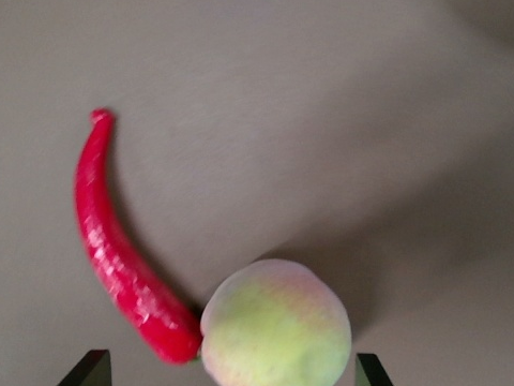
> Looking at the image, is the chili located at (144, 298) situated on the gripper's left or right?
left
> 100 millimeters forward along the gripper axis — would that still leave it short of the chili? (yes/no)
No
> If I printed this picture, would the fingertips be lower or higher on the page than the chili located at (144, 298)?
Lower
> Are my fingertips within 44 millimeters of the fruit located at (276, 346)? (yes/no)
Yes
